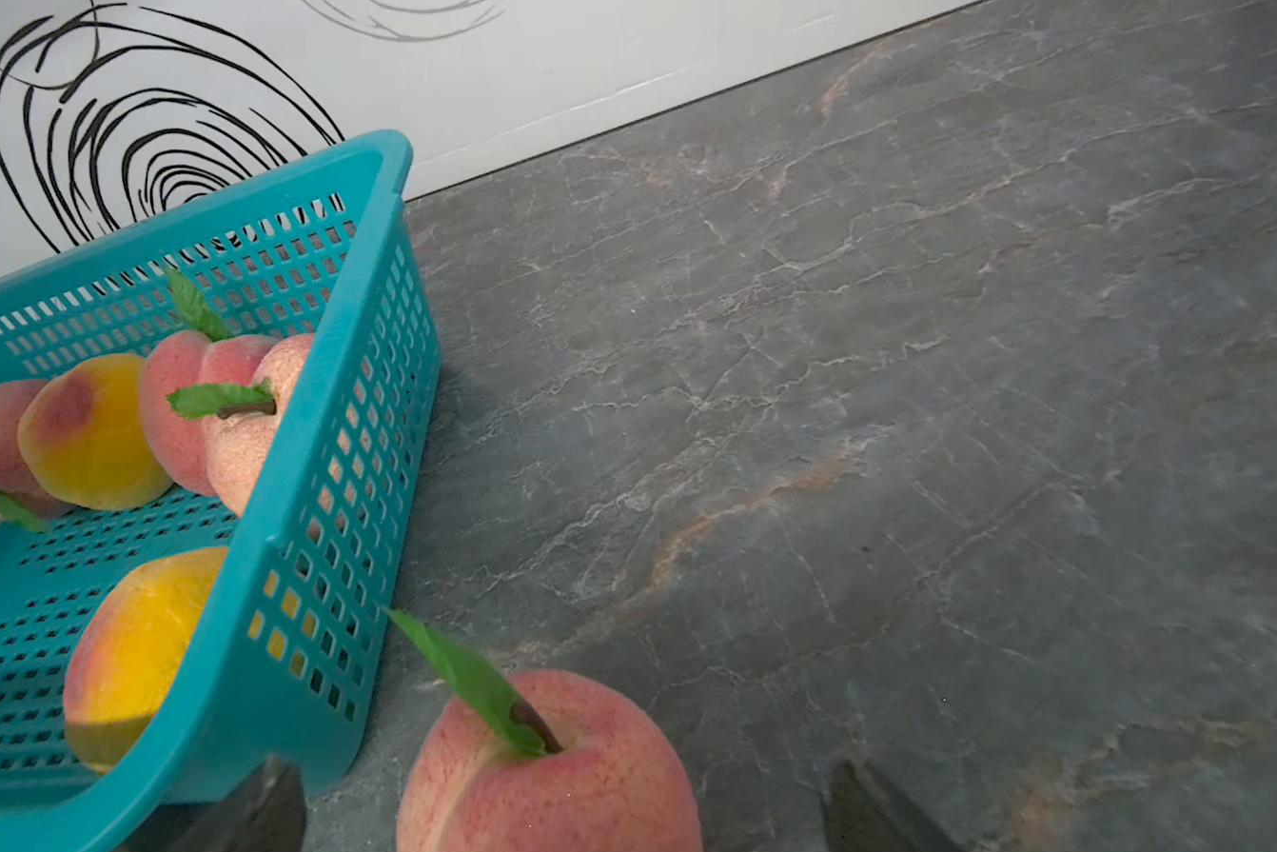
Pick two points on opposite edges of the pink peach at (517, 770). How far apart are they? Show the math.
Physical size ~ 6.4 cm
Edges: (412, 770), (684, 770)
Size in the image = 684 - 412 = 272 px
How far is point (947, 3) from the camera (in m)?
0.409
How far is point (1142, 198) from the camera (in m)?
0.251
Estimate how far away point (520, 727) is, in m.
0.148
